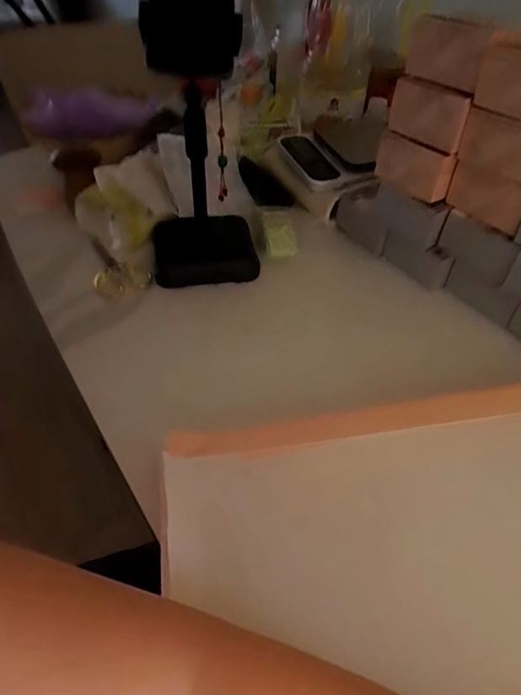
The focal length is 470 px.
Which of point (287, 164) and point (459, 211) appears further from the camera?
point (287, 164)

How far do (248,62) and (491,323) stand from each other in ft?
3.059

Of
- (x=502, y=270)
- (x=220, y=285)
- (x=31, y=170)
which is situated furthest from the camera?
(x=31, y=170)

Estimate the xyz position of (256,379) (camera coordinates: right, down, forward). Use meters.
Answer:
(-0.004, 0.036, 0.514)

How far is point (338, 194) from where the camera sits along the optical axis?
1.992 feet

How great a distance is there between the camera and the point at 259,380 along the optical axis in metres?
0.513

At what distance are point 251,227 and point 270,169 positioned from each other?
144 millimetres

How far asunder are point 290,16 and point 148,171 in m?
0.399

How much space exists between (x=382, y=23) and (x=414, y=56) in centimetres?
28.4

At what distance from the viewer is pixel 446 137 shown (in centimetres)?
44.7

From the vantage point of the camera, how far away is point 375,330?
528mm

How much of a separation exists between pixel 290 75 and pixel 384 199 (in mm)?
326

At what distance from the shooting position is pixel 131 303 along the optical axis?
0.527m

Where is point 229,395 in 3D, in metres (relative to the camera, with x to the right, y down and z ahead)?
(-0.033, 0.052, 0.509)

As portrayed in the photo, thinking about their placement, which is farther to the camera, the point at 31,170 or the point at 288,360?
the point at 31,170

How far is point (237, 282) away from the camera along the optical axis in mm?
554

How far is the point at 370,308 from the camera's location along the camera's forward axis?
540mm

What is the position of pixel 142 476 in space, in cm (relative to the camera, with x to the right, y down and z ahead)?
(-9.4, 10.4, 37.6)

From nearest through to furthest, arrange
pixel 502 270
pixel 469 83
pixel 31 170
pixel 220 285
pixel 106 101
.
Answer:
pixel 469 83
pixel 502 270
pixel 220 285
pixel 106 101
pixel 31 170

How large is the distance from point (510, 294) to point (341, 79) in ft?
1.383

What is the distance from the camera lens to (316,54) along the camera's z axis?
2.242 feet

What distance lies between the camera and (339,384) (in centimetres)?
50.5
